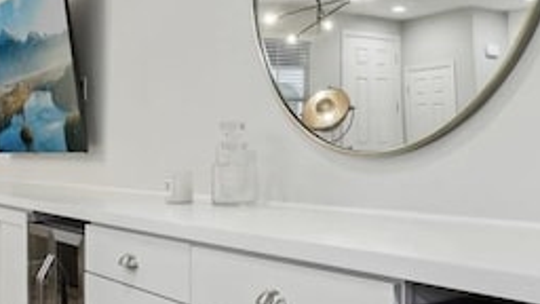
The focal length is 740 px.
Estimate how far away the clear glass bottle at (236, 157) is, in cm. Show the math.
Opposite edges: (234, 120), (233, 205)
True span ~ 27.2 cm
Span in pixels = sqrt((234 - 233)**2 + (205 - 120)**2) = 85 px
Distance from the camera = focal length * true span / span in pixels = 740 * 27.2 / 85 = 236.8 cm
